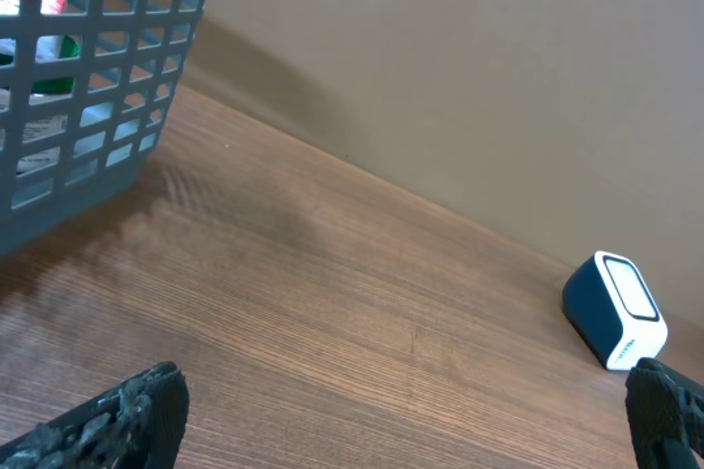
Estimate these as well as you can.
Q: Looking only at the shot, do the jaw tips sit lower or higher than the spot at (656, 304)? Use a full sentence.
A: The jaw tips are lower in the shot.
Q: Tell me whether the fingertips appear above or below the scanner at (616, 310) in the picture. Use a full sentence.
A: In the picture, the fingertips are below the scanner at (616, 310).
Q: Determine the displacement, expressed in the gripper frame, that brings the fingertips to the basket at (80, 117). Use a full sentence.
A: The TCP reaches the basket at (80, 117) after a tool-frame translation of 188 millimeters to the left, 27 millimeters up and 175 millimeters forward.
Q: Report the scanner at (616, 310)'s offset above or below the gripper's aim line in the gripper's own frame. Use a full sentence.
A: The gripper's vertical error to the scanner at (616, 310), expressed in its own frame, is 209 millimeters down.
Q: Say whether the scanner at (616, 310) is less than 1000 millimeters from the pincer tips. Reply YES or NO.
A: YES
